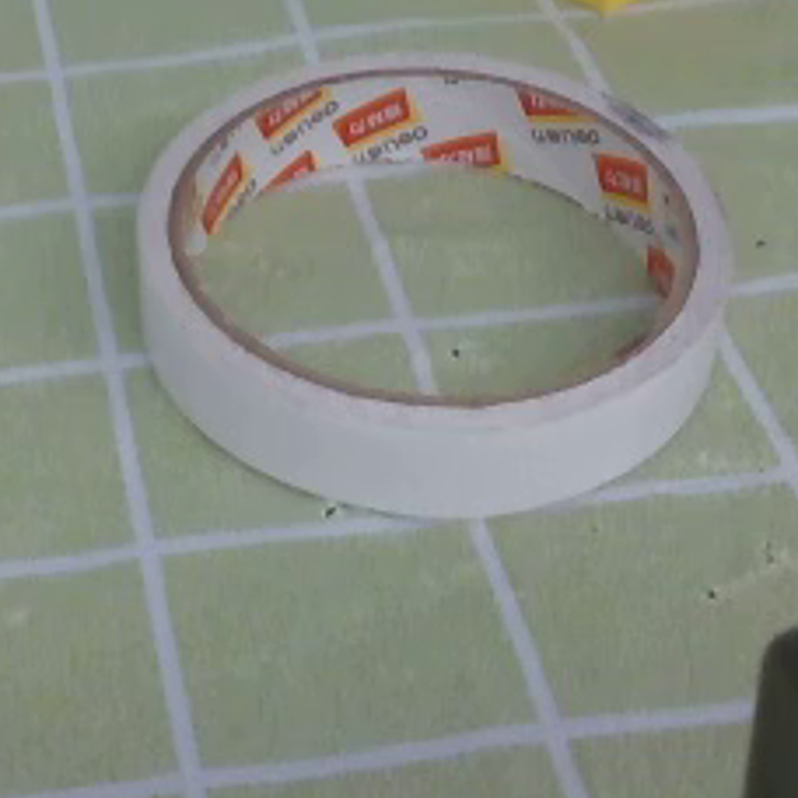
the white tape roll at 425,456 measured width - 9.5 cm
